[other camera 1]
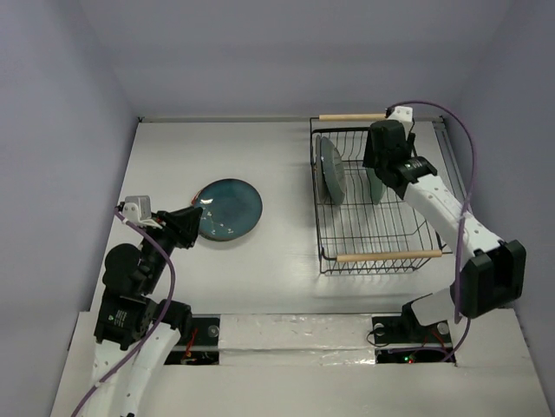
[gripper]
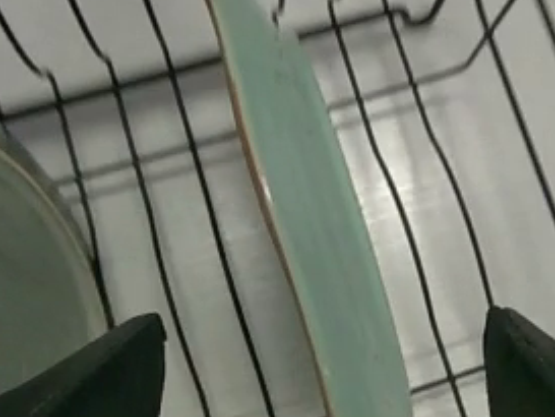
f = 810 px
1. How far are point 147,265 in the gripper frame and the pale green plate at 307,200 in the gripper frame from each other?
about 171 mm
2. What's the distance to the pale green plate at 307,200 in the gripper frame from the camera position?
about 216 mm
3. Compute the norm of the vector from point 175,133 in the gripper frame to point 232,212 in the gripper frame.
about 46 mm
